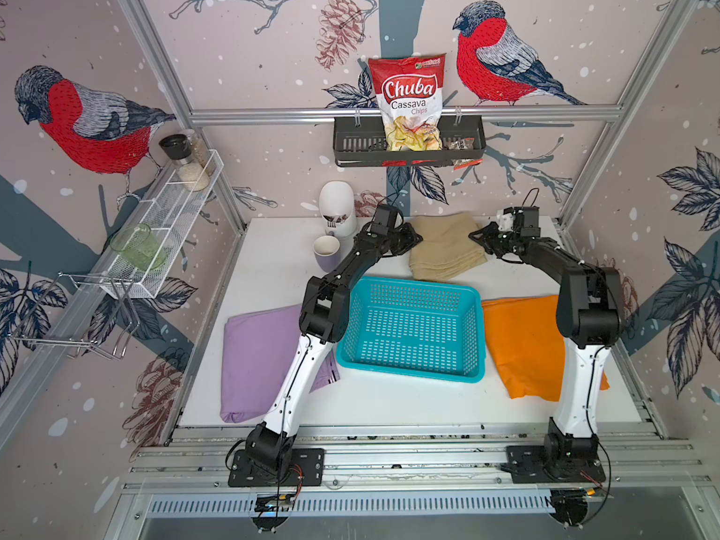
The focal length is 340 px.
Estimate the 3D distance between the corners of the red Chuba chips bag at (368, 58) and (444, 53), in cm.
18.0
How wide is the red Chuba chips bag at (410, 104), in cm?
15.9
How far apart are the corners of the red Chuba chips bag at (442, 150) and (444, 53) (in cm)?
22.1
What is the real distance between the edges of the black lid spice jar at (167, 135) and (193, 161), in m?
0.084
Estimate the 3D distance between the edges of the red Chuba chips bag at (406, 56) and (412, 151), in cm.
21.9
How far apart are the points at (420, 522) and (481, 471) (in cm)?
16.4
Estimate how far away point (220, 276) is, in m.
1.152
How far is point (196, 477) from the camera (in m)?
0.744
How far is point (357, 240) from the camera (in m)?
0.872
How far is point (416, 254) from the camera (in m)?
1.042
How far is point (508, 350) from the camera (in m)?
0.918
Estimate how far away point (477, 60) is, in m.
0.877
